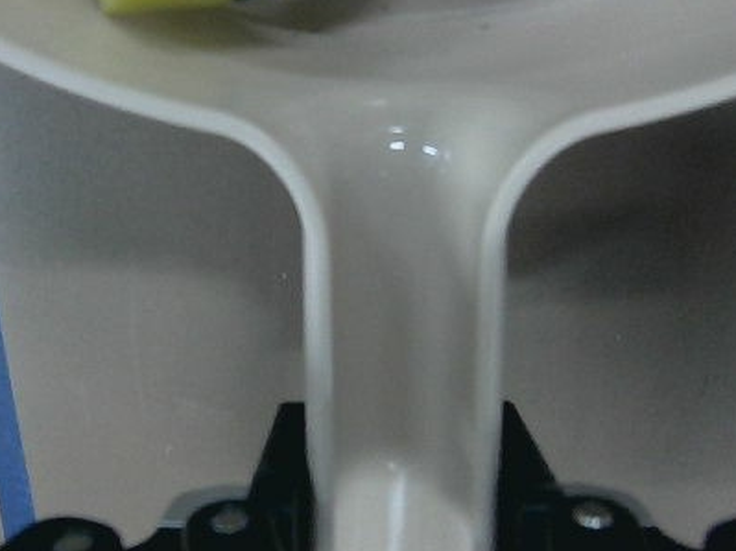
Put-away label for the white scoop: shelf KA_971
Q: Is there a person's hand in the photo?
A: No, there is no hand in view.
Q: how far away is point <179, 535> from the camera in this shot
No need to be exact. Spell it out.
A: Eleven centimetres
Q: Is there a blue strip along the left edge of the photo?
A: Yes, a blue strip is partly visible at the lower left edge.
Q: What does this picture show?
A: A black gripper is at the handle of a shiny white scoop-like object, above a plain grey surface.
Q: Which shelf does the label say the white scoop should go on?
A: Shelf KA_971
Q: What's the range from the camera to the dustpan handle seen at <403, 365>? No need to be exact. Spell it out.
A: Fifteen centimetres
